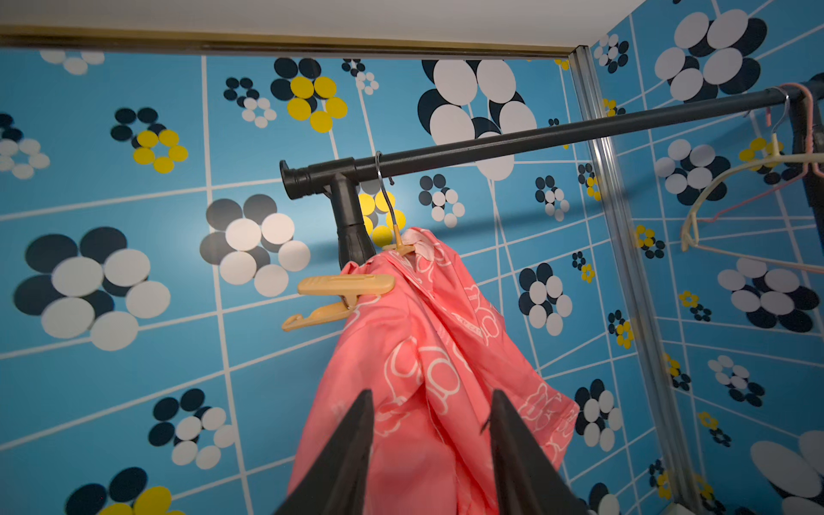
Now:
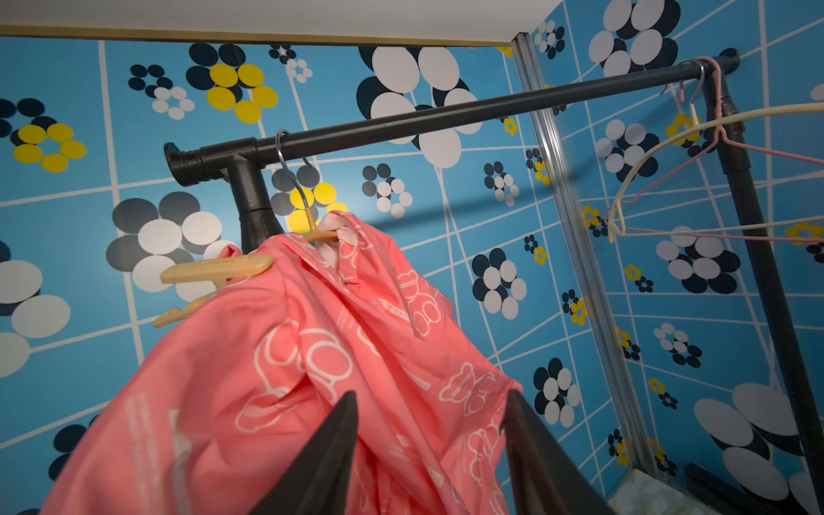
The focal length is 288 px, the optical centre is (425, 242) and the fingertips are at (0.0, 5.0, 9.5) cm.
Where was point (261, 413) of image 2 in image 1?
[382, 417]
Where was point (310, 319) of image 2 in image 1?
[429, 338]
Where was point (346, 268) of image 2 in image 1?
[425, 282]
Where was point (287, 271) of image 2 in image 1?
[407, 291]
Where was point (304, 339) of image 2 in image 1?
[424, 355]
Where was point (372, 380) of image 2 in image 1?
[470, 394]
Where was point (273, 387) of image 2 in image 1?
[396, 396]
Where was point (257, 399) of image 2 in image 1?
[385, 405]
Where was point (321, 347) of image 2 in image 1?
[438, 364]
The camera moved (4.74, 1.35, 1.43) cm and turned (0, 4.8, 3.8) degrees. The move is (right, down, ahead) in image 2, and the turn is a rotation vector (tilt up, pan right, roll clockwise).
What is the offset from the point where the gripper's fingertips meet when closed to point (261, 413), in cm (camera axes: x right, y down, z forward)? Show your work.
Match in image 1: (382, 417)
Lens distortion: small
Corrected for the turn = (382, 417) rotated by (0, -4.8, -3.8) degrees = (369, 423)
Shift in x = 369 − 261 = 108 px
Pixels from centre = 369 − 425 = -56 px
Depth = (focal length × move right − pixels from centre × move ahead) / shift = (288 × 4.74 − (-56) × 1.43) / 108 = (1365.12 − (-80.08)) / 108 = 1445.2 / 108 = 13.4 cm
Right of the camera ≈ -7.7 cm
Down from the camera ≈ 7.5 cm
Offset = (right, down, depth) − fingertips = (-7.7, 7.5, 13.4) − (0.0, 5.0, 9.5) = (-7.7, 2.5, 3.9) cm
Between the fingers? no
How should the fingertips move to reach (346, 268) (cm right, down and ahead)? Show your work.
Match in image 1: (425, 282)
Lens distortion: small
Corrected for the turn = (425, 282) rotated by (0, -4.8, -3.8) degrees = (403, 283)
Shift in x = 403 − 346 = 57 px
Pixels from centre = 403 − 425 = -22 px
Depth = (focal length × move right − pixels from centre × move ahead) / shift = (288 × 4.74 − (-22) × 1.43) / 57 = (1365.12 − (-31.46)) / 57 = 1396.58 / 57 = 24.5 cm
Right of the camera = (x − centre x) × depth / focal length = (346 − 425) × 24.5 / 288 = -6.7 cm
Down from the camera = (y − centre y) × depth / focal length = (268 − 242) × 24.5 / 288 = 2.2 cm
Offset = (right, down, depth) − fingertips = (-6.7, 2.2, 24.5) − (0.0, 5.0, 9.5) = (-6.7, -2.8, 15.0) cm
Between the fingers? no
